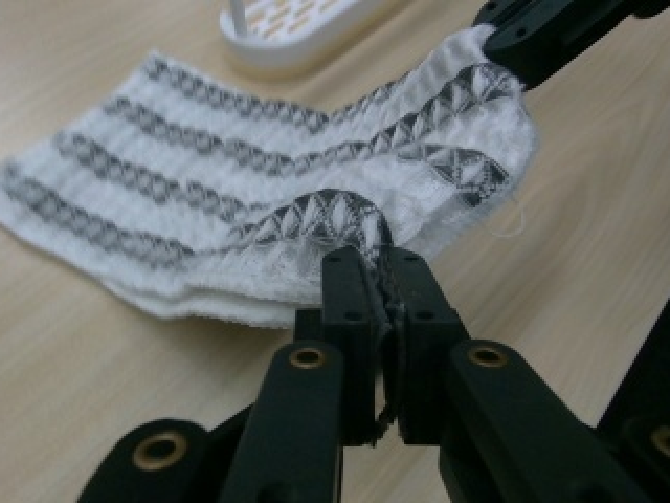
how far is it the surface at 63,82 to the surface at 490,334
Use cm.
Approximately 29.9 cm.

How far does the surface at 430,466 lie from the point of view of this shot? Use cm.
Approximately 16.8 cm.

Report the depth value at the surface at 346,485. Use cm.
Approximately 16.4 cm.

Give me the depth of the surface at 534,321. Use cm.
Approximately 19.9 cm.

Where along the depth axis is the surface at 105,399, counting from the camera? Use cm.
Approximately 18.3 cm.

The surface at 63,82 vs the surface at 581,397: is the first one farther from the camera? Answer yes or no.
Yes.

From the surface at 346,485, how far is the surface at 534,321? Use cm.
Approximately 10.5 cm.

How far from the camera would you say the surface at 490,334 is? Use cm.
Approximately 19.5 cm.

